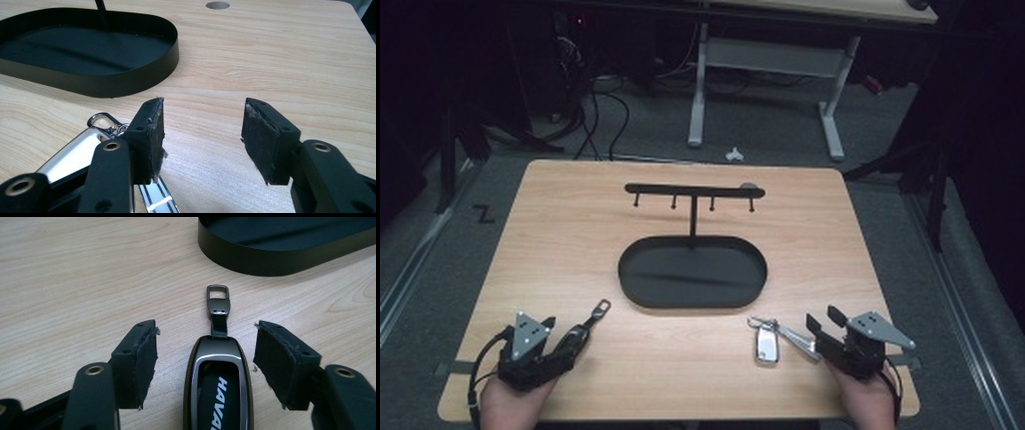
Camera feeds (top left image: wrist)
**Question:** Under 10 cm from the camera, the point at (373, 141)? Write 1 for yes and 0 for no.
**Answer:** 0

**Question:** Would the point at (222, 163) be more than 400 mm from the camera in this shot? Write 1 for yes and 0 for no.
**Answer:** 0

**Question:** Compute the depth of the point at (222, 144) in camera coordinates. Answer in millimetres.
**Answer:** Roughly 163 mm from the viewpoint.

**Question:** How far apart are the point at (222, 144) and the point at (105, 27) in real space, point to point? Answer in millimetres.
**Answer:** Straight line: 279 mm.

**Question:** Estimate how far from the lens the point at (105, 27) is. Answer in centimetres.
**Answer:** 31.7 cm.

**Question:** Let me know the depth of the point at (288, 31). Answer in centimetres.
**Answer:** Estimated at 30.5 cm.

